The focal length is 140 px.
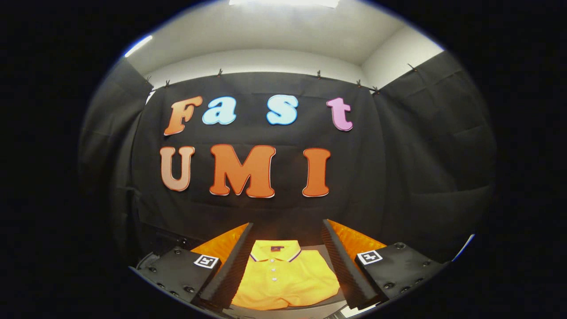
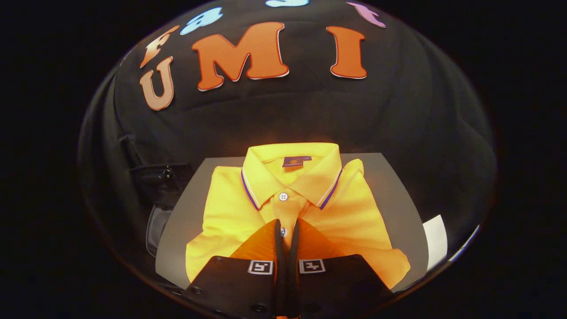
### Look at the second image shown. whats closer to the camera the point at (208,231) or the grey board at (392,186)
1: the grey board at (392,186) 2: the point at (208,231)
2: the point at (208,231)

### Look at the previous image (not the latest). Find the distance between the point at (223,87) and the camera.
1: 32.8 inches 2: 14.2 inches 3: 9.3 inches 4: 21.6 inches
1: 32.8 inches

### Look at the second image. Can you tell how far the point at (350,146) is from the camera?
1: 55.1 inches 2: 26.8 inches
2: 26.8 inches

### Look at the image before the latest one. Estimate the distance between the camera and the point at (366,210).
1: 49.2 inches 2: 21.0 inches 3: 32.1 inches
3: 32.1 inches

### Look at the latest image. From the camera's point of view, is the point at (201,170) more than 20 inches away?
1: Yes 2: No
2: No

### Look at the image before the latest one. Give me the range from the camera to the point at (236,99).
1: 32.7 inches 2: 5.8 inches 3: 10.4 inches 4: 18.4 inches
1: 32.7 inches

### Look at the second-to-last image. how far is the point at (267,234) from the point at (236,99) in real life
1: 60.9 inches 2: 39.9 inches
2: 39.9 inches

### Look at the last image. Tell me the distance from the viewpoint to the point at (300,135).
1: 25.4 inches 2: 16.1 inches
1: 25.4 inches

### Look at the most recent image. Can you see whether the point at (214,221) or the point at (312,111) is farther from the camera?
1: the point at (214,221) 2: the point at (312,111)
2: the point at (312,111)

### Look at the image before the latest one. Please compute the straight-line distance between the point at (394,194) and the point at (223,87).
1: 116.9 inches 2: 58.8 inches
2: 58.8 inches

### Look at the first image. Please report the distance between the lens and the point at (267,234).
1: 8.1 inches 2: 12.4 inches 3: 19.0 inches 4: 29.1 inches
4: 29.1 inches

